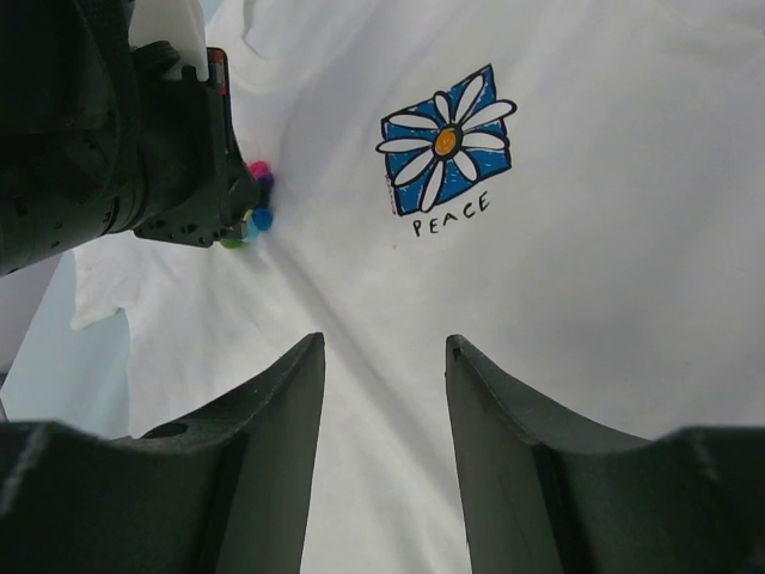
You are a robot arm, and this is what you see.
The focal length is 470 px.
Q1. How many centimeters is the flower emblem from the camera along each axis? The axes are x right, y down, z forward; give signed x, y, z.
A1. 3.3, -8.5, 27.1

